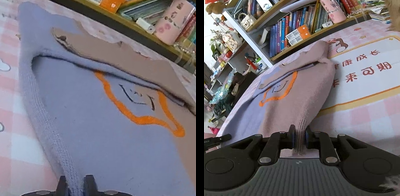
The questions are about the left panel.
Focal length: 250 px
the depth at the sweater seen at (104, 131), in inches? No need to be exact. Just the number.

9

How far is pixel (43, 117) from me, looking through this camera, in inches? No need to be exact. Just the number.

8

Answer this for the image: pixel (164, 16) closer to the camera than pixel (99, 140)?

No

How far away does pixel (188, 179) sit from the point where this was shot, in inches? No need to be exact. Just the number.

9

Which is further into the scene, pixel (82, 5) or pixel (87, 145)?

pixel (82, 5)

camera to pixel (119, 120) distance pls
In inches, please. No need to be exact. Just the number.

11

